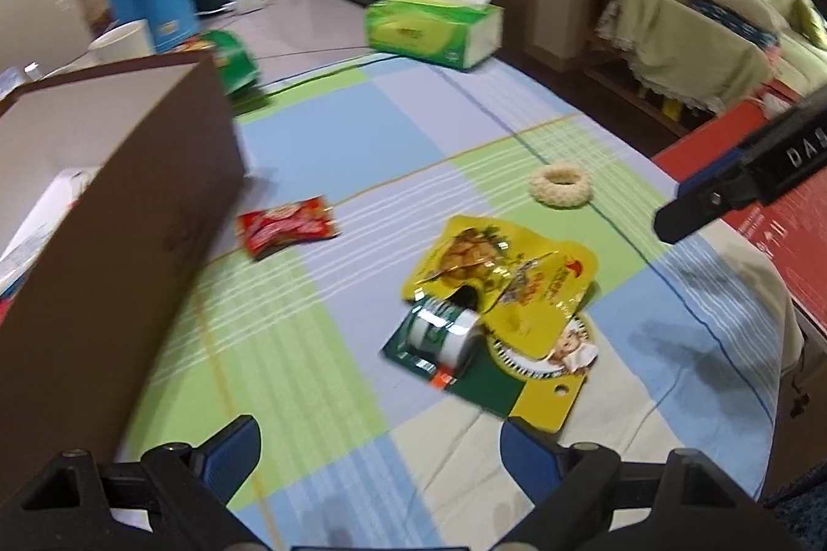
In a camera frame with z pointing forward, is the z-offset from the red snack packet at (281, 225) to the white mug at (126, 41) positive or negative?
positive
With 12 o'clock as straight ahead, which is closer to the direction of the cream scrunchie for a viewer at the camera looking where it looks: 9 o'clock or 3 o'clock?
3 o'clock
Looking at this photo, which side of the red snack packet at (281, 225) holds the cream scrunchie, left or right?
right
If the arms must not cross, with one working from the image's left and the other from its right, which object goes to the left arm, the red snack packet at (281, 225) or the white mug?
the white mug
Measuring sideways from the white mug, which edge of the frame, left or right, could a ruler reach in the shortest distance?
left
